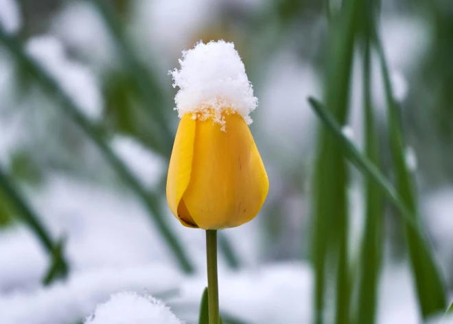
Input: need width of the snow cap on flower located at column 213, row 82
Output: 3.9 cm
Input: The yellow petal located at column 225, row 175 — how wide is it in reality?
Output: 3.3 cm
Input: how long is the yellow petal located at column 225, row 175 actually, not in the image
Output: 5.0 cm
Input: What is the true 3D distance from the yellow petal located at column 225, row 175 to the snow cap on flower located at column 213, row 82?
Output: 4.1 cm
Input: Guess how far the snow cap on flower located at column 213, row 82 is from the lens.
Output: 31.8 cm
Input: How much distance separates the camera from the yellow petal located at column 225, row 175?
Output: 31.5 cm
